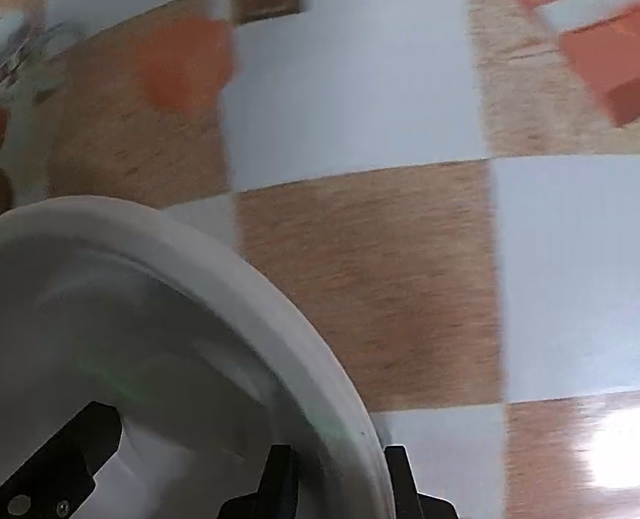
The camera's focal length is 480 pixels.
[request] For this image, is pixel (239, 28) less than 4 cm away from the camera? Answer yes or no.
[reply] no
[request] Calculate the distance from pixel (545, 356) to pixel (21, 30). Tell me briefly.
[reply] I'd say 17.9 cm.
[request] What is the distance between the camera and pixel (45, 165)? Tell me briefly.
[reply] 12.2 cm from the camera.
